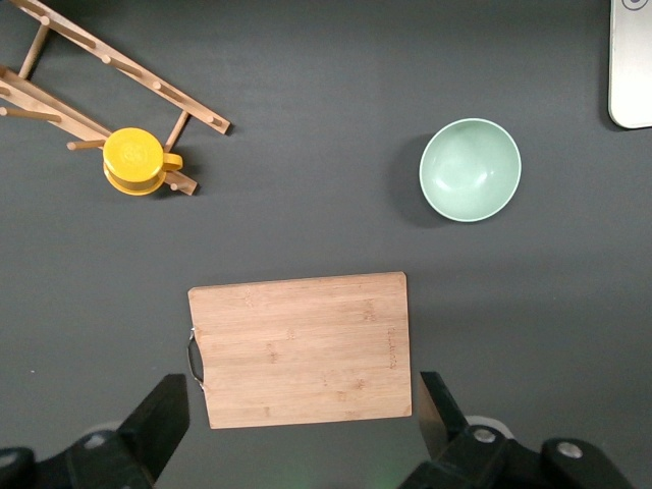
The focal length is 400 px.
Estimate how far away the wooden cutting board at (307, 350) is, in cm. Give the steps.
Physical size ≈ 32.4 cm
Endpoints: (201, 359), (408, 343)
Apparent size = √((408 - 201)² + (359 - 343)²) = 208 px
Depth = focal length · physical size / apparent size = 400 · 32.4 / 208 = 62.3 cm
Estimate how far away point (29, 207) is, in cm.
58.9
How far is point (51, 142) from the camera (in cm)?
57.1
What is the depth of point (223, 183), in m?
0.581
